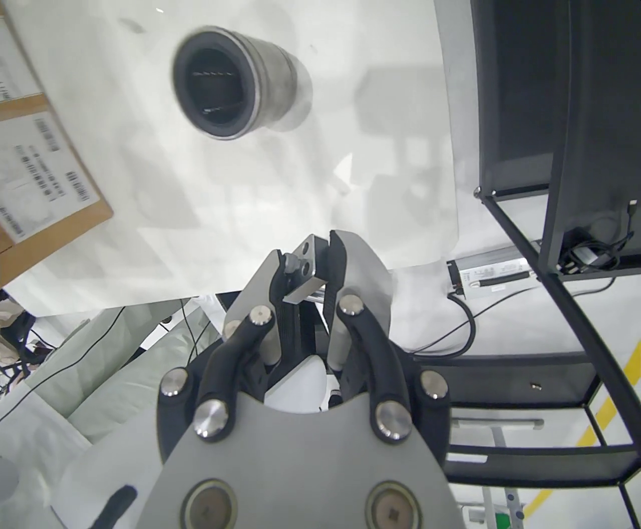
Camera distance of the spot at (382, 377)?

roughly 6.5 centimetres

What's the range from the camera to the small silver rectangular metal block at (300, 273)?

roughly 11.2 centimetres

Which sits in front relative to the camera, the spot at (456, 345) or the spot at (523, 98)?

the spot at (523, 98)

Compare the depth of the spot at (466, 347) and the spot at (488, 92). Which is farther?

the spot at (466, 347)

